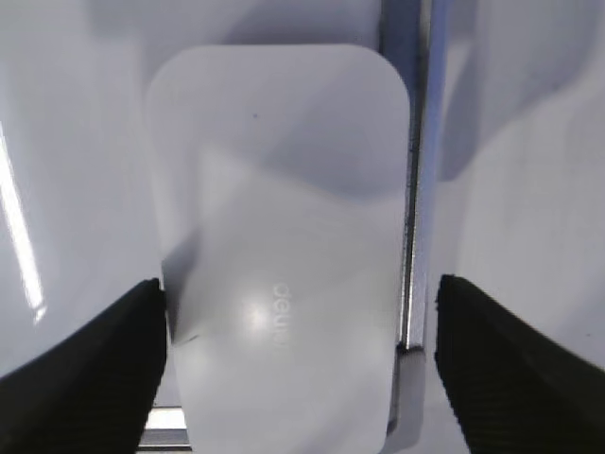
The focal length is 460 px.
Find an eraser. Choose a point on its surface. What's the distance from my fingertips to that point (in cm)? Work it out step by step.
Where the fingertips would meet: at (300, 306), depth ≈ 12.1 cm
Eraser: at (274, 160), depth ≈ 10.9 cm
Forward = object depth − fingertip depth = 10.9 − 12.1 = -1.2 cm
Right of the fingertips ≈ -0.6 cm
Down from the fingertips ≈ -3.7 cm
Total distance = √(forward² + right² + down²) = √((-1.2)² + (-0.6)² + (-3.7)²) = 3.9 cm
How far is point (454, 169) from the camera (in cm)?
15.3
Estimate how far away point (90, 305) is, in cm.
16.4
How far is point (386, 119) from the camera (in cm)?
10.8
